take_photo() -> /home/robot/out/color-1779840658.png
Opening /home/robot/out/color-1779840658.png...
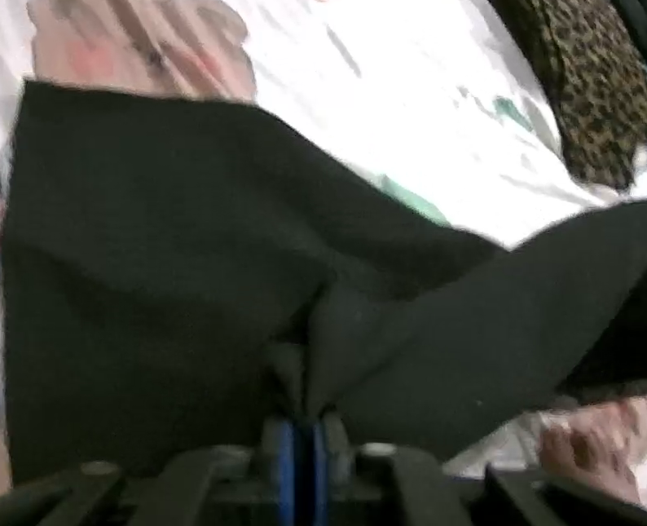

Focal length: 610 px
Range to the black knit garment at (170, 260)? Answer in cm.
37.4
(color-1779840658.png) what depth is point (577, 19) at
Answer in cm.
62.7
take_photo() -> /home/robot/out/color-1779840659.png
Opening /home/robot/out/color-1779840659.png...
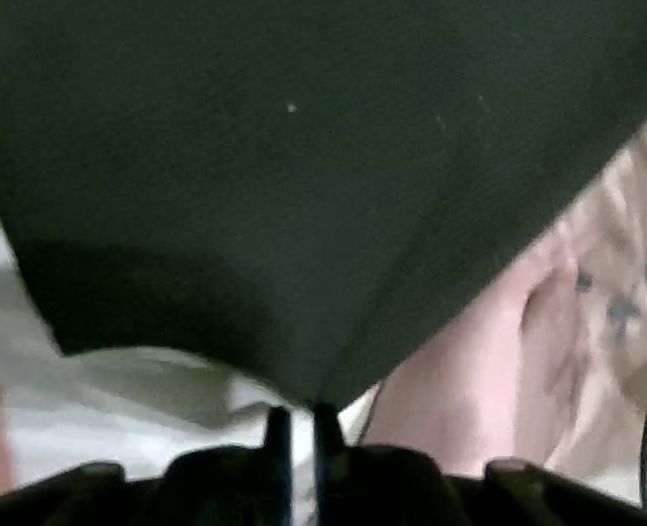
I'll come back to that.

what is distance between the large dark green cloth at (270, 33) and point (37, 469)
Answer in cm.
13.0
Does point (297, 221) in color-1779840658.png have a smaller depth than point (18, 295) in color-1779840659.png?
No.
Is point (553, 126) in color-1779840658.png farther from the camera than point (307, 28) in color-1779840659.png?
Yes.
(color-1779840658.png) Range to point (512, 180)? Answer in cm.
55.7
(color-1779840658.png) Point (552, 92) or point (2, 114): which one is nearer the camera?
point (2, 114)
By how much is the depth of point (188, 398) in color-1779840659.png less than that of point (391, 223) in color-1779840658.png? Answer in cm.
28.2
